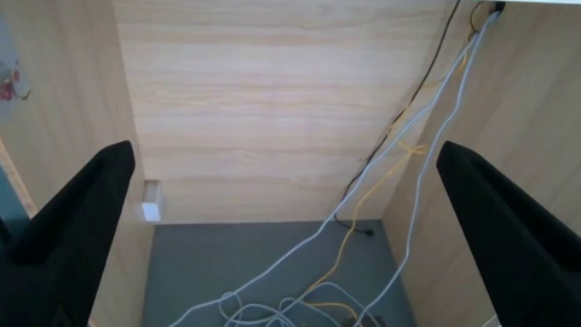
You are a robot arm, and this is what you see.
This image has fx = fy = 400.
Order the spot at pixel (381, 231) and the spot at pixel (73, 40) by distance to the camera: which is closest? Answer in a sentence.
The spot at pixel (73, 40) sits closer.
What is the true 3D distance from the spot at pixel (408, 214) to the spot at pixel (73, 40)? Tell me briefly.
Approximately 96 centimetres.
Tell me if the spot at pixel (408, 214) is nearer to the camera than 200 centimetres.
yes
I'd like the distance from the camera to the spot at pixel (337, 269). Answer in a sentence.
I'd say 123 centimetres.
